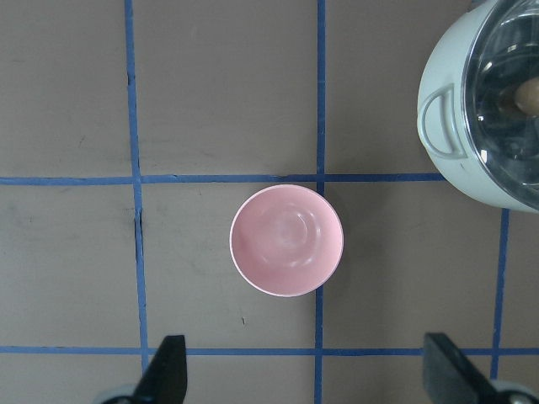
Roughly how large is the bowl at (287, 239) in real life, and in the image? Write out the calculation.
Physical span ≈ 13.4 cm
Edges: (230, 240), (343, 240)
Span in pixels = 343 − 230 = 113 px
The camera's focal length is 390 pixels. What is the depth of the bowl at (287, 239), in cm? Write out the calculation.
Distance from the camera = focal length × physical span / span in pixels = 390 × 13.4 / 113 = 46.2 cm
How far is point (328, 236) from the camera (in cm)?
48.1
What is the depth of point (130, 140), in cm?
50.6
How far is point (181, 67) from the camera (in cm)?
49.3
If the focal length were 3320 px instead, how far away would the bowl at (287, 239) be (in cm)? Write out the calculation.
Distance from the camera = focal length × physical span / span in pixels = 3320 × 13.4 / 113 = 393.7 cm
